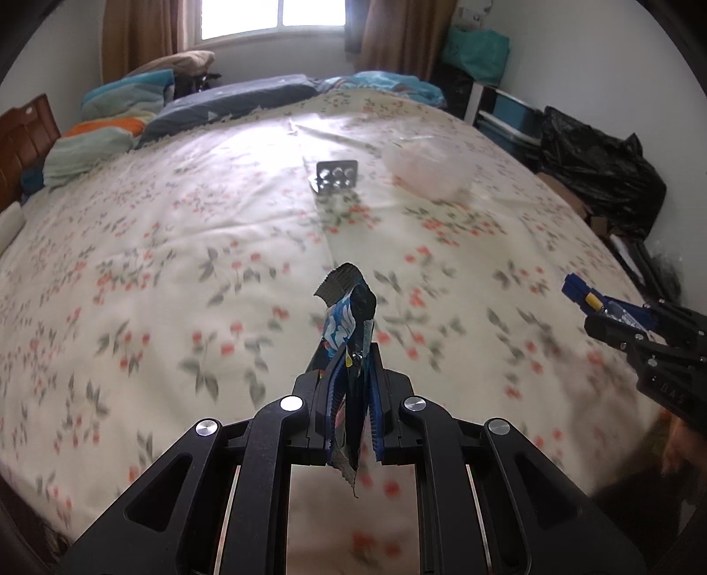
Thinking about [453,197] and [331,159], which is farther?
[331,159]

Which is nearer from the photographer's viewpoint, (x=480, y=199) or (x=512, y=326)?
(x=512, y=326)

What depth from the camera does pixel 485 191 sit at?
1.284 feet

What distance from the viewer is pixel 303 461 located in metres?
0.066

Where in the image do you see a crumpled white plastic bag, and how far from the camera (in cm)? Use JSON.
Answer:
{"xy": [426, 170], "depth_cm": 31.8}

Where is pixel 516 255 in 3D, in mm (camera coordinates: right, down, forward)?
(205, -41, 291)

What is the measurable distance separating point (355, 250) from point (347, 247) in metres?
0.010

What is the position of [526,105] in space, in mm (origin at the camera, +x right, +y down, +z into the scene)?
(908, -942, 947)

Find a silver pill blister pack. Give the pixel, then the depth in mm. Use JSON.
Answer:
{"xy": [336, 175], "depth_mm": 340}

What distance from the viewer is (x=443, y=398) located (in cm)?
17.9

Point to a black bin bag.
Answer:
[596, 168]

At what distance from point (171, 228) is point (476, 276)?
15.01 inches

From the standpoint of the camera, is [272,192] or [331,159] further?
[331,159]

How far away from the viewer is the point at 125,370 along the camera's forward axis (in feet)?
0.560

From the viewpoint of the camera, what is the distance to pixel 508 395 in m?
0.178

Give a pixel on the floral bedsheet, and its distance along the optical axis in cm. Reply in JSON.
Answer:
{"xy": [176, 230], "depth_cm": 29.9}

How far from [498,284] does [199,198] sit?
0.420m

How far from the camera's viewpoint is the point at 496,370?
19.3 cm

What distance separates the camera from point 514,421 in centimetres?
16.3

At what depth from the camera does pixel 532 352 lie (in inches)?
8.02

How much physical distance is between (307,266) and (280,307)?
0.053m

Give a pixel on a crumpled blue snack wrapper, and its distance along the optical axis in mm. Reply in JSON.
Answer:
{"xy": [347, 309], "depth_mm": 115}
